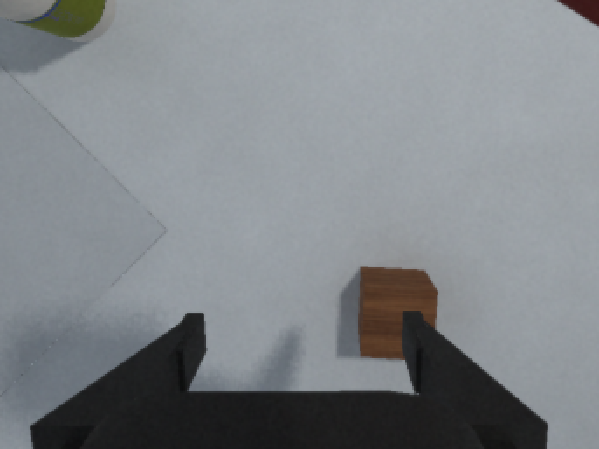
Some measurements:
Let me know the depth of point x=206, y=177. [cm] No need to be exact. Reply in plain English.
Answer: Point x=206, y=177 lies at roughly 32 centimeters from the camera.
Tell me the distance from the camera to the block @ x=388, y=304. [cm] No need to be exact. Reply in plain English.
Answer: The photo places the block @ x=388, y=304 at a depth of 28 centimeters.
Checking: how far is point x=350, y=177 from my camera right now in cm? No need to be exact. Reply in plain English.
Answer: Measured from the camera, point x=350, y=177 is 31 centimeters away.
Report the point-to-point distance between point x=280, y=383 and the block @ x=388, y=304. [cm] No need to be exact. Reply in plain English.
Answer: A straight line from point x=280, y=383 to the block @ x=388, y=304 would be 11 centimeters long.
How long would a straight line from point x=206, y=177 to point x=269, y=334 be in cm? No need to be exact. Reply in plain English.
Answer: Straight-line distance, point x=206, y=177 to point x=269, y=334: 12 centimeters.
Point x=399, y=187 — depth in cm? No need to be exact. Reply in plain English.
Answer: The photo places point x=399, y=187 at a depth of 31 centimeters.
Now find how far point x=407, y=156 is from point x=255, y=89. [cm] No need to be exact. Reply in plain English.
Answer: The straight-line distance between point x=255, y=89 and point x=407, y=156 is 11 centimeters.
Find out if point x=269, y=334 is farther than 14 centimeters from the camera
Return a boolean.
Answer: True
